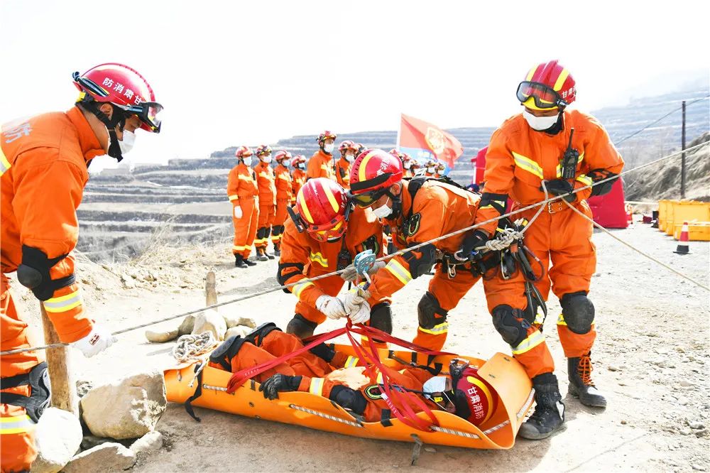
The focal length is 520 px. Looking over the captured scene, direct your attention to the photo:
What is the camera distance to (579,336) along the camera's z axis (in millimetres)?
3963

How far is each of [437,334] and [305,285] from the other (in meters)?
1.22

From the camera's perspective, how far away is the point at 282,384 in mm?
3574

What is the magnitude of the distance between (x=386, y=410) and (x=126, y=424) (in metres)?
1.77

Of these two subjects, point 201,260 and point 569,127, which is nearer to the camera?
point 569,127

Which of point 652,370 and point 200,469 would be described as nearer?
point 200,469

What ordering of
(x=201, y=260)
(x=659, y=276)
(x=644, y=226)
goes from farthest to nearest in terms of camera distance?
(x=644, y=226)
(x=201, y=260)
(x=659, y=276)

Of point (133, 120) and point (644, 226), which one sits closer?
point (133, 120)

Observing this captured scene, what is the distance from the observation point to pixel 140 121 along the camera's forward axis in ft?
9.64

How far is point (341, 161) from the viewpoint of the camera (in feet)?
40.0

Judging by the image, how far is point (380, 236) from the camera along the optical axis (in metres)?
4.68

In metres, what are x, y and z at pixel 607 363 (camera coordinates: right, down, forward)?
(2.33, 1.17, 4.79)

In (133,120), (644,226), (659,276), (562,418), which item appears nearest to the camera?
(133,120)

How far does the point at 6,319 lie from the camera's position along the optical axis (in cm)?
251

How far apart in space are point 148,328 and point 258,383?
3337 mm

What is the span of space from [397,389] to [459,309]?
12.5 feet

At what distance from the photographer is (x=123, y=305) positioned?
298 inches

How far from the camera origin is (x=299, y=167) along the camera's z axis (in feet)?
44.1

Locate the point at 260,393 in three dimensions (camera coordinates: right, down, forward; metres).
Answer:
(-0.66, 1.09, 3.60)

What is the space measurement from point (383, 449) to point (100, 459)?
1782 mm

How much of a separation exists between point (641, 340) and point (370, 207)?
10.5ft

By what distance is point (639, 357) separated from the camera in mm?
4844

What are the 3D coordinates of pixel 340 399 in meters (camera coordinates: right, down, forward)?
(-0.10, 1.07, 3.41)
